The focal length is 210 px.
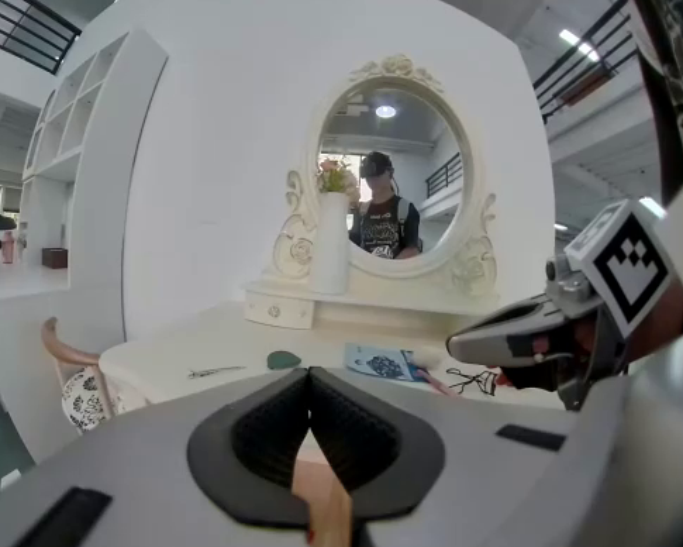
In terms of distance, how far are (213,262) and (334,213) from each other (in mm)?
426

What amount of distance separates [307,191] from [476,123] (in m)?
0.595

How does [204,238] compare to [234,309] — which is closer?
[234,309]

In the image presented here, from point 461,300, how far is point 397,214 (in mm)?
309

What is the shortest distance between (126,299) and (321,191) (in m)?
0.931

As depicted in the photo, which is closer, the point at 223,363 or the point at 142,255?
the point at 223,363

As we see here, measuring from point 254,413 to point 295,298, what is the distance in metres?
0.416

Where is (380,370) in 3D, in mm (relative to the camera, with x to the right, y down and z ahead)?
(68, 159, 338)

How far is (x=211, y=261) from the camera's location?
0.604 metres

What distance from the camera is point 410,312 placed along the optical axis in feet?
1.918

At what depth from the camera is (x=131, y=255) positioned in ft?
2.009

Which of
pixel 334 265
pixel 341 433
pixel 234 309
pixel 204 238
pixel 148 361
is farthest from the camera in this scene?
pixel 204 238

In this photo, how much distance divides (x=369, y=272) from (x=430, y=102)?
589 mm

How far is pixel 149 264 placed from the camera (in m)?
0.613

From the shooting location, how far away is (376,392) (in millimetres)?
85

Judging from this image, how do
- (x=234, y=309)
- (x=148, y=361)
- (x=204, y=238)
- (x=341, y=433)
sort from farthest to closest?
(x=204, y=238)
(x=234, y=309)
(x=148, y=361)
(x=341, y=433)

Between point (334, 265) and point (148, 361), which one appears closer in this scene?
point (148, 361)

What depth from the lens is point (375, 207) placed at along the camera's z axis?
0.606m

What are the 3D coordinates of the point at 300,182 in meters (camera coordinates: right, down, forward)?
(-0.109, -0.255, 0.555)

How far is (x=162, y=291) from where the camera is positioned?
620 millimetres

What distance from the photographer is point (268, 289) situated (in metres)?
0.470

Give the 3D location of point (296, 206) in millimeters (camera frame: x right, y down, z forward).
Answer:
(-123, -189, 568)

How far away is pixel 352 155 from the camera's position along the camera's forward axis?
59.2 centimetres
